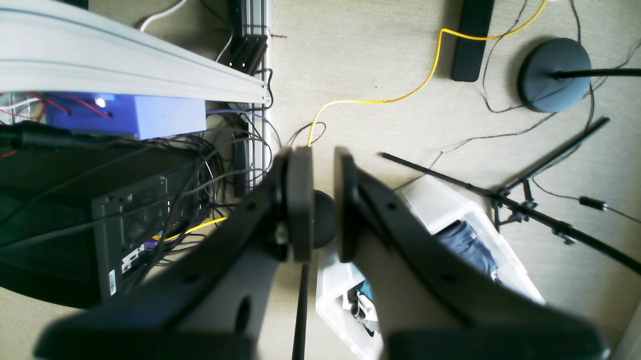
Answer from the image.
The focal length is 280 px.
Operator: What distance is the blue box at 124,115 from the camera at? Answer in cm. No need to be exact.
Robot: 25
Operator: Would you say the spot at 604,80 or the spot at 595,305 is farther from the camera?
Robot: spot at 595,305
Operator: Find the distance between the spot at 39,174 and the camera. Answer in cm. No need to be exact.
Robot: 55
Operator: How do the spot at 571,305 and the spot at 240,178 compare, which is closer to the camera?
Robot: spot at 240,178
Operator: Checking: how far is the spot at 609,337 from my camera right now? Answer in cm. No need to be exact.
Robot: 114
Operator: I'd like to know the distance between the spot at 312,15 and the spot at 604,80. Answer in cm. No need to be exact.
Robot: 95
